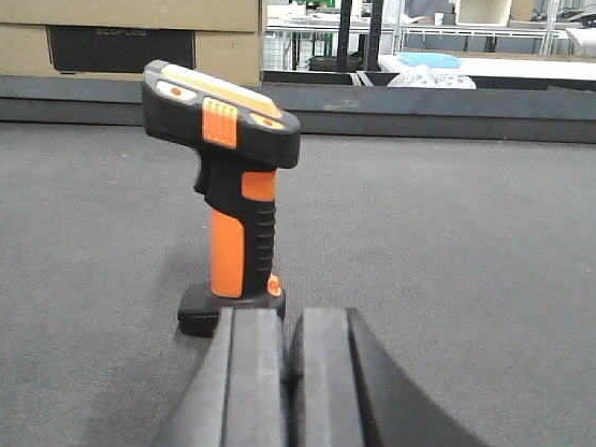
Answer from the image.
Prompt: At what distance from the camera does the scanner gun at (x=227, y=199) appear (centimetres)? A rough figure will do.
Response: 35 centimetres

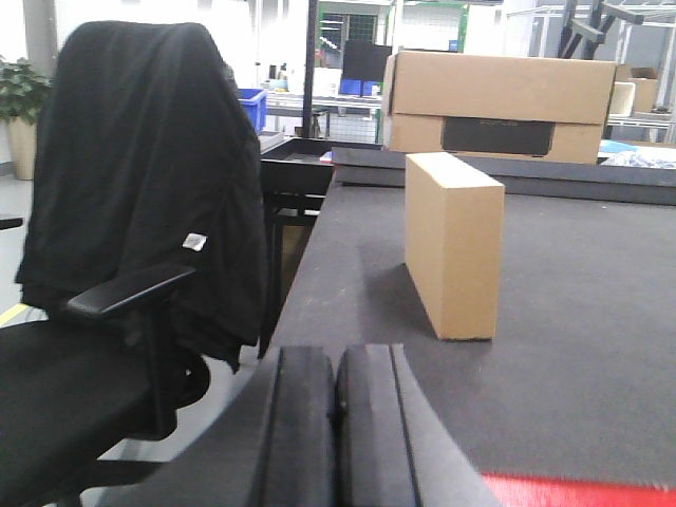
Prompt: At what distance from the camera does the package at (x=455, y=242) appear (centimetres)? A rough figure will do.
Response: 43 centimetres

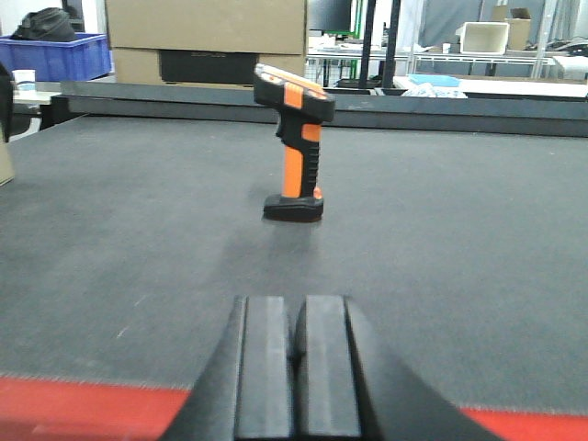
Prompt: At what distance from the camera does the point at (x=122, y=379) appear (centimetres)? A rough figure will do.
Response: 31 centimetres

